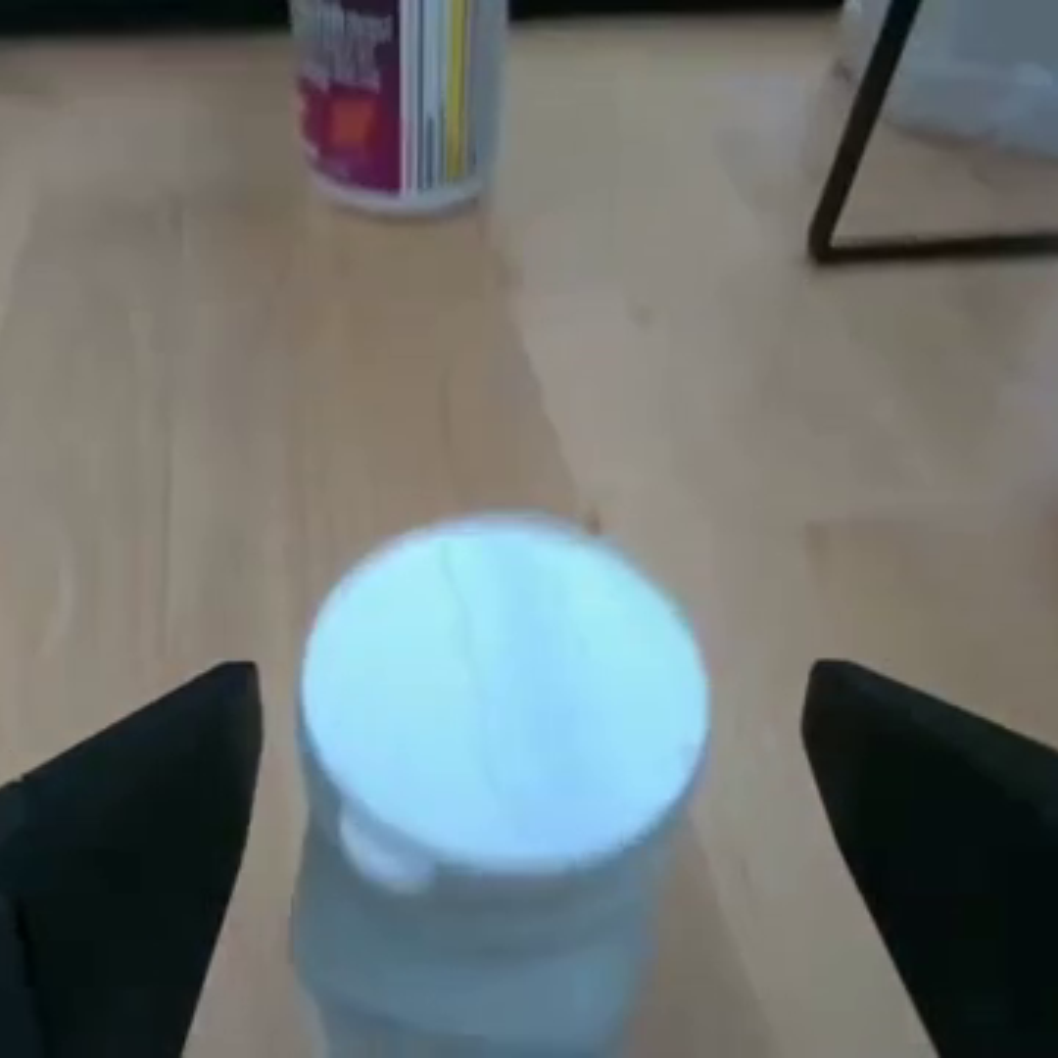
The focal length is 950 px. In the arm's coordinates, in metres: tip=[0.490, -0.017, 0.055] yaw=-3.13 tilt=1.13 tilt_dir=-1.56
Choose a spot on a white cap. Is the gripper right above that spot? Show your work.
White cap: at (504, 700)
Spot straight below the gripper: (529, 698)
Error right in the image ≈ -0.005 m
Error up in the image ≈ -0.011 m
Image right, in the arm's axes = (cos(yaw), sin(yaw)) = (cos(-3.13), sin(-3.13)) = (-1.000, -0.012)
Image up, in the arm's axes = (-sin(yaw), cos(yaw)) = (0.012, -1.000)
Move = error right · image right + error up · image up = -0.005 · (-1.000, -0.012) + (-0.011) · (0.012, -1.000) = (0.005, 0.011) m
Target = tip + move = (0.490, -0.017) + (0.005, 0.011) = (0.495, -0.006) m
Distance to move = √(0.005² + 0.011²) = 0.012 m
Lined up (within 0.02 m)? 0.012 < 0.02, so yes
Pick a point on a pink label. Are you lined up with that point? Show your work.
Pink label: at (386, 107)
Spot straight below the gripper: (529, 698)
Error right in the image ≈ -0.026 m
Error up in the image ≈ 0.219 m
Image right, in the arm's axes = (cos(yaw), sin(yaw)) = (cos(-3.13), sin(-3.13)) = (-1.000, -0.012)
Image up, in the arm's axes = (-sin(yaw), cos(yaw)) = (0.012, -1.000)
Move = error right · image right + error up · image up = -0.026 · (-1.000, -0.012) + 0.219 · (0.012, -1.000) = (0.029, -0.219) m
Target = tip + move = (0.490, -0.017) + (0.029, -0.219) = (0.519, -0.236) m
Distance to move = √(0.029² + (-0.219)²) = 0.221 m
Lined up (within 0.02 m)? 0.221 ≥ 0.02, so no
